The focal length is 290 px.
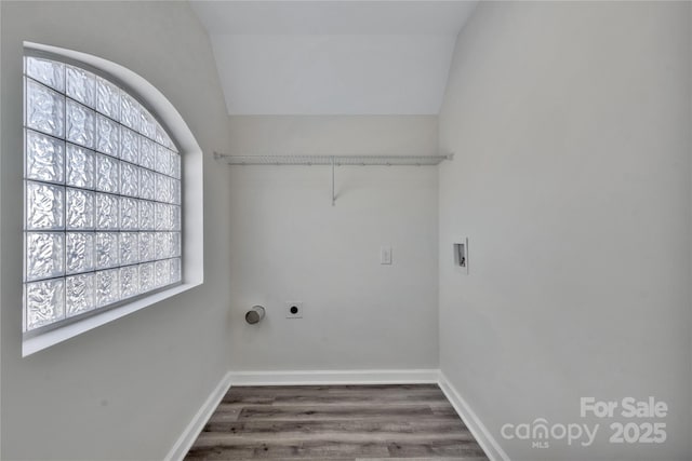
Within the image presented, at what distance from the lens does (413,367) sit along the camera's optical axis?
2268mm

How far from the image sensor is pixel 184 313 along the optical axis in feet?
5.07

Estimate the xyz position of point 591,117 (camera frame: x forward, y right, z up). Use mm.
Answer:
(897, 771, 356)

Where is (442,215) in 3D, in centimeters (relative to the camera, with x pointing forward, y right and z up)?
(219, 74, 12)

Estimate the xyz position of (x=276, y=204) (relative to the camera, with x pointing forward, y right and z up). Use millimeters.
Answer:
(2234, -544, 202)

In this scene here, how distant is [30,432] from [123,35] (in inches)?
53.7

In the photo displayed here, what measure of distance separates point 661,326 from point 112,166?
6.31 ft

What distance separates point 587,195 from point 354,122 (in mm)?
1682

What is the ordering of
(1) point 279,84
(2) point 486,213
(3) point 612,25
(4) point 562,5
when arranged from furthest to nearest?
1. (1) point 279,84
2. (2) point 486,213
3. (4) point 562,5
4. (3) point 612,25

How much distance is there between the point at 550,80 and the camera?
3.50ft

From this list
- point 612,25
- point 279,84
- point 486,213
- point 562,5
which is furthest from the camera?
point 279,84

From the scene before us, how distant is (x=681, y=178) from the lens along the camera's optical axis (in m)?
0.68

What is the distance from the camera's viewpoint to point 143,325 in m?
1.21

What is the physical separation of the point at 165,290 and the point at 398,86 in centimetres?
202

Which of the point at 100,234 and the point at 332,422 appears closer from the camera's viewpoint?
the point at 100,234

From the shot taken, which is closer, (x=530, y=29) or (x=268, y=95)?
(x=530, y=29)

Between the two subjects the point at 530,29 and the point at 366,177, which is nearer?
the point at 530,29

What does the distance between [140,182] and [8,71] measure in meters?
0.71

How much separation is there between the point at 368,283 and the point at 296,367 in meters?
0.87

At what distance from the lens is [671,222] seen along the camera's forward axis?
2.29 feet

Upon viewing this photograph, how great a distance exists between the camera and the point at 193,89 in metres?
1.66

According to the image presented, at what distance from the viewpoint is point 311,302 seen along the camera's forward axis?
225 centimetres

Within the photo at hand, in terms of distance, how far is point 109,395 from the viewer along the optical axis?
3.41 ft
